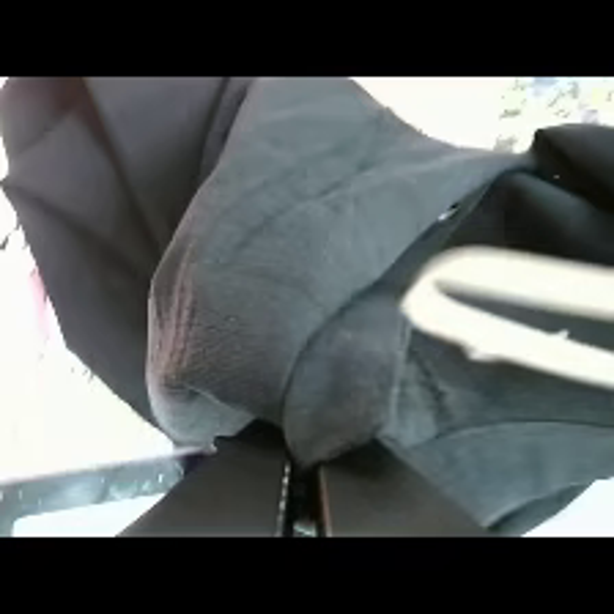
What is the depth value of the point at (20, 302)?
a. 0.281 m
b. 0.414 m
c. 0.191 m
a
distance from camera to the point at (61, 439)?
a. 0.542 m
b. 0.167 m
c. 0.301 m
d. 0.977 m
c
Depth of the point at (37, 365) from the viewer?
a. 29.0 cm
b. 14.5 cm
a
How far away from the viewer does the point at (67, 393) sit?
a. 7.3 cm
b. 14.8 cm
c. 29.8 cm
c
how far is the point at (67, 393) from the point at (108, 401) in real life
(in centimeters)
1.9 cm.
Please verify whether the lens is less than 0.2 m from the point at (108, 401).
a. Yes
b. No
b
